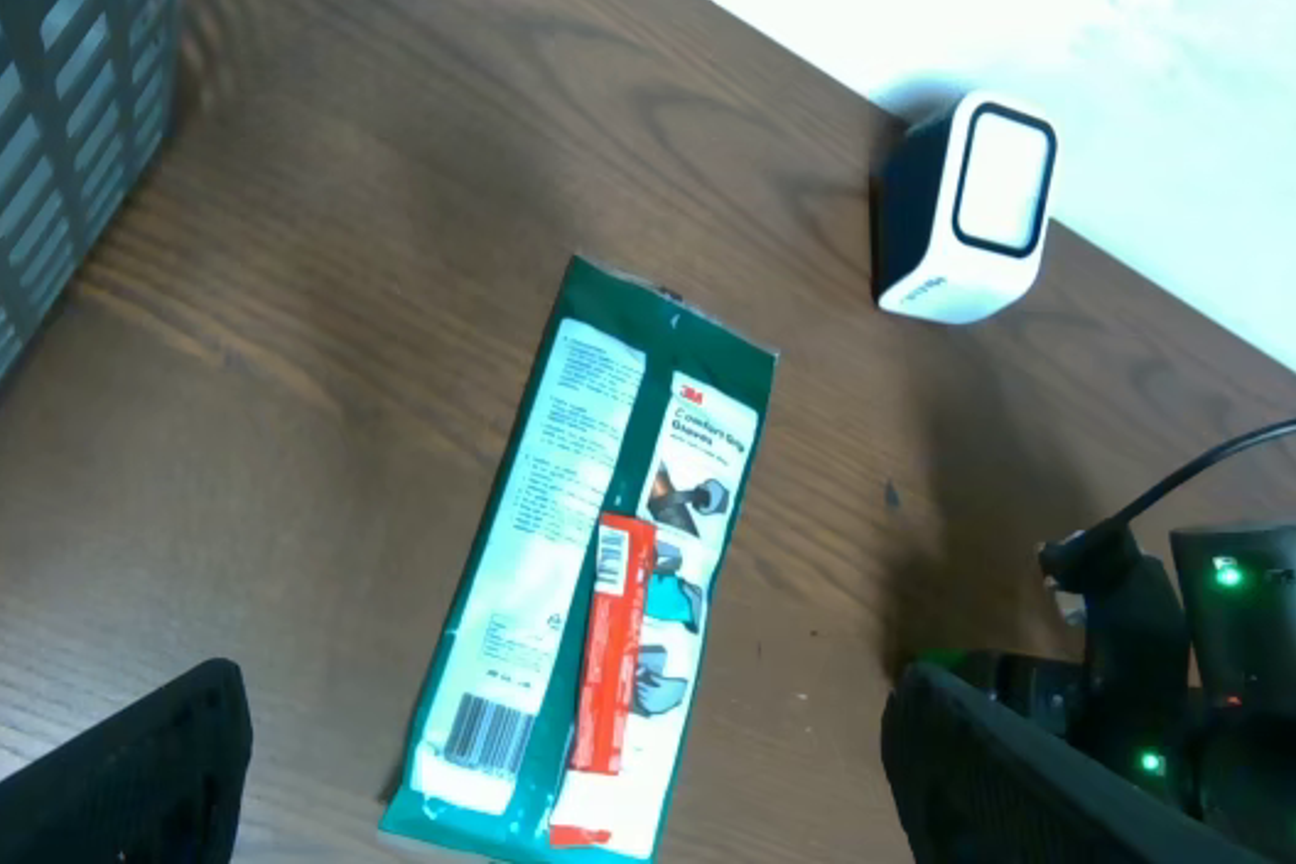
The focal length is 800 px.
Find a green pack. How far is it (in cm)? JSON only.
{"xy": [649, 386], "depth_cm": 43.5}
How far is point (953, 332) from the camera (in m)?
0.542
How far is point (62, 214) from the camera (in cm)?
28.1
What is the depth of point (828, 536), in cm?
47.4
